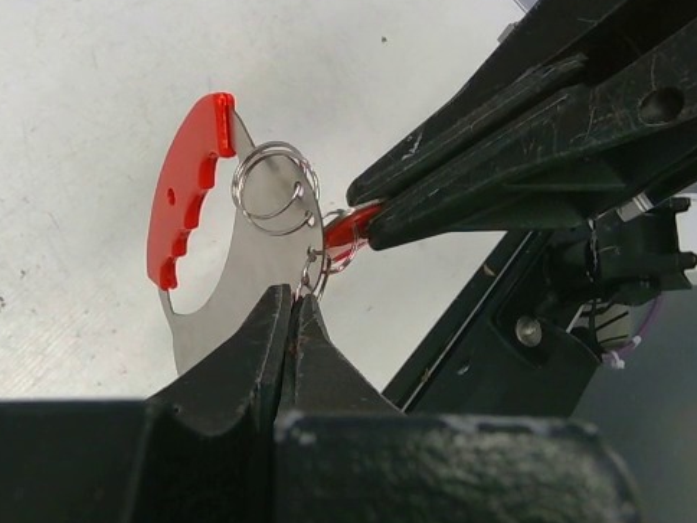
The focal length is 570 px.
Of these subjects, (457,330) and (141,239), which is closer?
(141,239)

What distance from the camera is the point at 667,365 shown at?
0.641m

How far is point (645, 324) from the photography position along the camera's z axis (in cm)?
62.3

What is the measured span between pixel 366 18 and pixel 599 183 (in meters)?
0.476

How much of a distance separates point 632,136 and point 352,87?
1.474ft

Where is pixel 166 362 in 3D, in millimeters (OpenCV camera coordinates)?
(-141, 78, 434)

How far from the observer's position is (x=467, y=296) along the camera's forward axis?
56.3 centimetres

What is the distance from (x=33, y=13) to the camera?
0.449 m

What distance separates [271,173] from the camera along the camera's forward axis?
6.35 inches

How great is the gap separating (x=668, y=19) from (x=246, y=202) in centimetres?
12.1

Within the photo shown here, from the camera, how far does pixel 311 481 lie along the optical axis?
0.032m

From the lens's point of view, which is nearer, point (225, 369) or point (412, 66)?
point (225, 369)

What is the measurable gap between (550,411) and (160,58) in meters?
0.493

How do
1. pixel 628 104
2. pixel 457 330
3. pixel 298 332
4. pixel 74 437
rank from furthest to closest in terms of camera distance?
pixel 457 330, pixel 628 104, pixel 298 332, pixel 74 437

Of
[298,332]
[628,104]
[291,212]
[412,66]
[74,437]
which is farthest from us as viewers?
[412,66]

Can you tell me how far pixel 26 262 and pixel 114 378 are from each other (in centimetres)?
10.9

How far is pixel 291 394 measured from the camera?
83 millimetres

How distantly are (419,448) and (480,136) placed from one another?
0.436ft

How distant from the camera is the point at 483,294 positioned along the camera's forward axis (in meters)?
0.571

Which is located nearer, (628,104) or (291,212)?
(628,104)

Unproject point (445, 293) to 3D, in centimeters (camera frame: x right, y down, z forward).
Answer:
(9.2, 3.0, 54.9)

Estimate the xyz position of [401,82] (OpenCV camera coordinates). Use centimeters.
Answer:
(5.4, -18.5, 58.3)

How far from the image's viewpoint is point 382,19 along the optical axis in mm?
593
